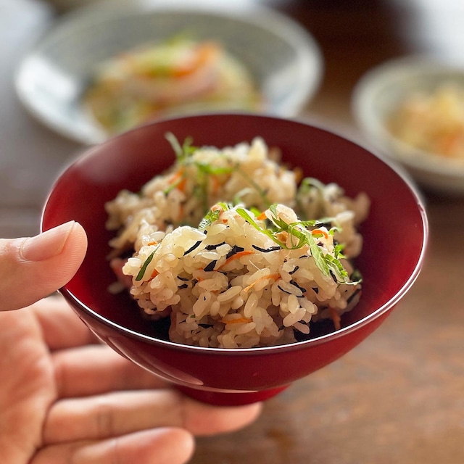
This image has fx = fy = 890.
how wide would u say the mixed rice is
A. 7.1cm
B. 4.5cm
A
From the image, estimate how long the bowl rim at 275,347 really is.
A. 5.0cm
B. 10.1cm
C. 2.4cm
B
